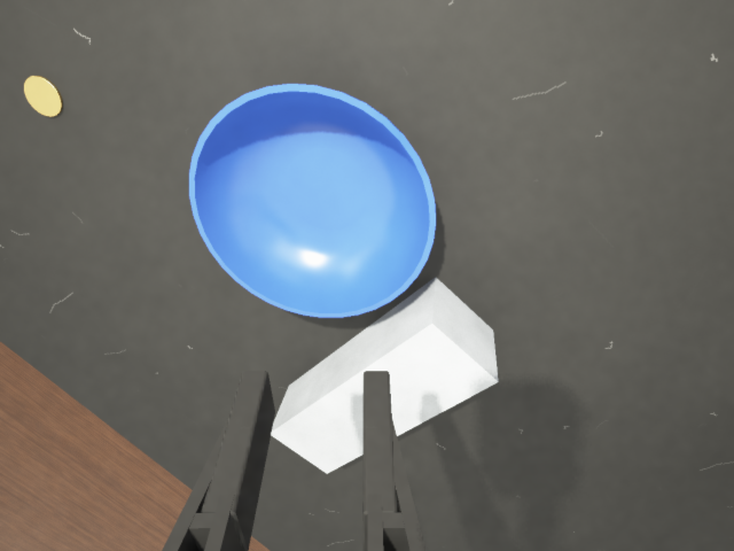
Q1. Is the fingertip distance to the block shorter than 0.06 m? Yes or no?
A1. No

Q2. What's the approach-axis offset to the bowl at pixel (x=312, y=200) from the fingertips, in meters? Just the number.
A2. 0.148

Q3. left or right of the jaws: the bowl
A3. left

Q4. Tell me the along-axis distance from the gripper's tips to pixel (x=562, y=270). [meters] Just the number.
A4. 0.125

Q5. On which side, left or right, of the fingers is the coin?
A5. left

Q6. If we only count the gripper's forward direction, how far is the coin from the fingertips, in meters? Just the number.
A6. 0.179

